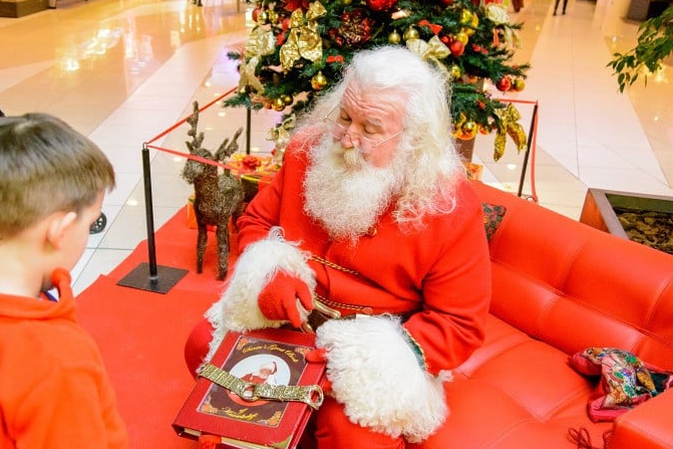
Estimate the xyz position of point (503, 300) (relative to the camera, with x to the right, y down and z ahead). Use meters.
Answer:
(0.67, 0.31, 2.59)

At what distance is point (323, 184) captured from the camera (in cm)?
206

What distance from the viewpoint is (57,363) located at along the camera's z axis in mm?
937

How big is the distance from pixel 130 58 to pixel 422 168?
7886 mm

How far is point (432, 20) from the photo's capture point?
9.94 ft

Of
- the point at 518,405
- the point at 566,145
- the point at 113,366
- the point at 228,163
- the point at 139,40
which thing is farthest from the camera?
the point at 139,40

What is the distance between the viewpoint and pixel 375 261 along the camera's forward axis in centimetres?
203

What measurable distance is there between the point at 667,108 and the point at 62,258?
8421mm

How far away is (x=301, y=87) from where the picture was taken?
3287 millimetres

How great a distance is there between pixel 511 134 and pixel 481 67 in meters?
0.41

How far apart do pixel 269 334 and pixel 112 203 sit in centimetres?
282

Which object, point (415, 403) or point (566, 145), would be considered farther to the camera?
point (566, 145)

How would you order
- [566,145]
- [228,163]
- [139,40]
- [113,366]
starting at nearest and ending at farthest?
1. [113,366]
2. [228,163]
3. [566,145]
4. [139,40]

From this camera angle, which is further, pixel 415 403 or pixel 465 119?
pixel 465 119

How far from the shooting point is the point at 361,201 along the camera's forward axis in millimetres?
1966

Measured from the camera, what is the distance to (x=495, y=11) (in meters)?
3.20

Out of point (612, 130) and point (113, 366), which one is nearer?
point (113, 366)

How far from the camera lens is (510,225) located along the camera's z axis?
2.61 m

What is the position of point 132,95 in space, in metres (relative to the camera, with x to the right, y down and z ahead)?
(-2.30, -1.45, 7.08)

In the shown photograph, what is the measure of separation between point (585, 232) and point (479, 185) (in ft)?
1.60

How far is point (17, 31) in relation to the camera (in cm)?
1009

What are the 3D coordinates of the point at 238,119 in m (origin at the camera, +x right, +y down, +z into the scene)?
(-1.06, -1.12, 6.79)

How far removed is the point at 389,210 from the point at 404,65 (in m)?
0.44
